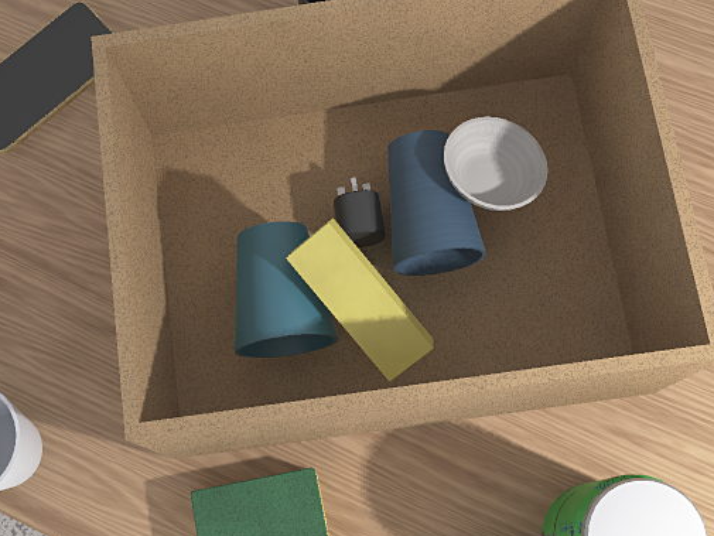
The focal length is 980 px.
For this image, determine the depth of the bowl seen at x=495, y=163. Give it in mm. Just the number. 813
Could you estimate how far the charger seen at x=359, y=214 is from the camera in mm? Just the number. 808
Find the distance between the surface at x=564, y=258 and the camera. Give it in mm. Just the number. 844
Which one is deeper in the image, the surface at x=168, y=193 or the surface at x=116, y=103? surface at x=168, y=193
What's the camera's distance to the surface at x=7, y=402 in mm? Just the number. 720
